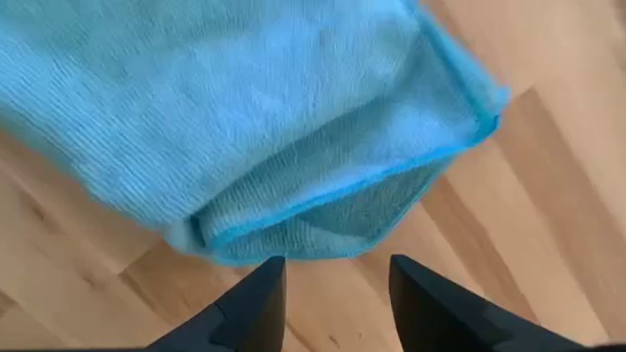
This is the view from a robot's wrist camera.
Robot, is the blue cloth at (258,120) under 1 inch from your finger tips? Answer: No.
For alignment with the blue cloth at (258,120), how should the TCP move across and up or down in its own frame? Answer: Left: 29 mm, up: 36 mm.
